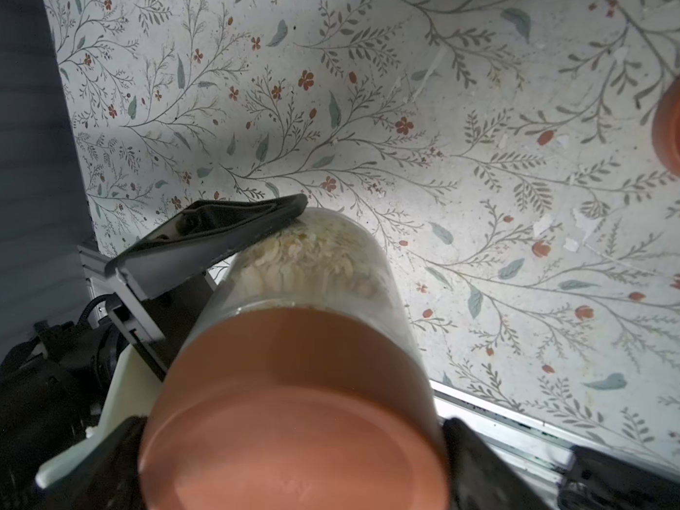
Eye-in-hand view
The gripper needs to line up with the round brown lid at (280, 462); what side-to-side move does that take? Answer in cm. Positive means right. -0.4
